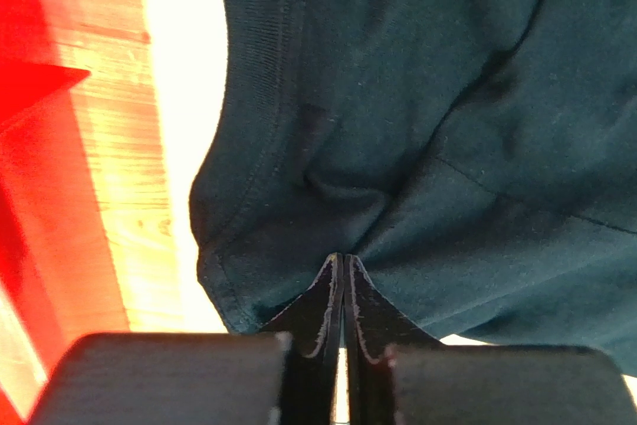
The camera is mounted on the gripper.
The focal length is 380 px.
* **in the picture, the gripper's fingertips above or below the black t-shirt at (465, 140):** below
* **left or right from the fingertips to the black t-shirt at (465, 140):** right
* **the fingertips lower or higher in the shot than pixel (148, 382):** higher
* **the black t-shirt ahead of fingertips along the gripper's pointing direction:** 0.040 meters
